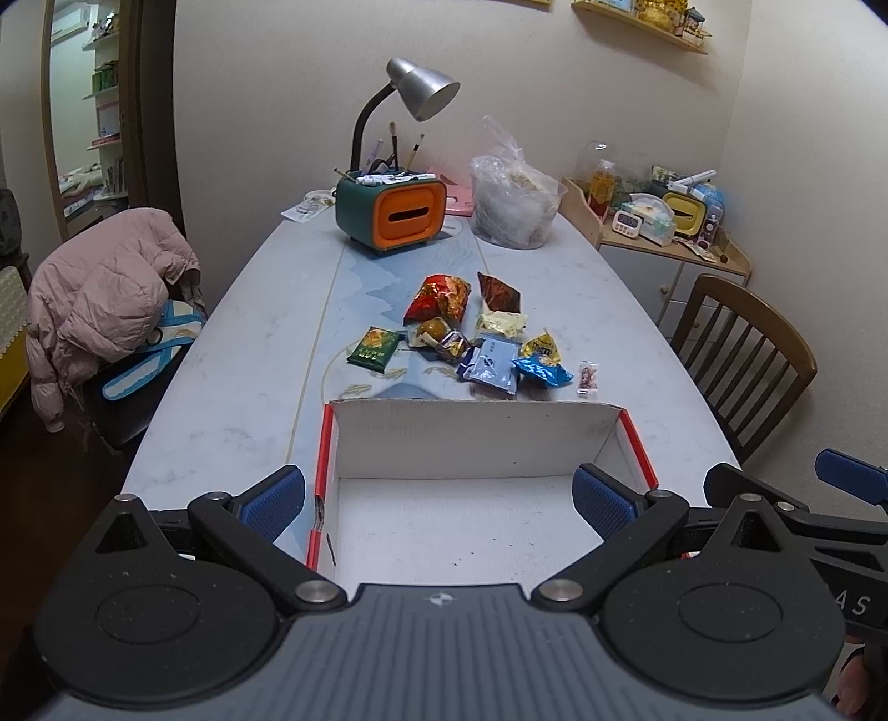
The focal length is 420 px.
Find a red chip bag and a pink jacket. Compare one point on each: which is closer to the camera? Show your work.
Red chip bag: pixel (442, 294), depth ≈ 60.4 cm
Pink jacket: pixel (97, 296), depth ≈ 74.7 cm
Compare the depths: 60.4 < 74.7
Answer: red chip bag
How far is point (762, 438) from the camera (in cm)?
88.9
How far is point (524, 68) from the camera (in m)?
0.968
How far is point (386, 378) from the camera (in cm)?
53.6
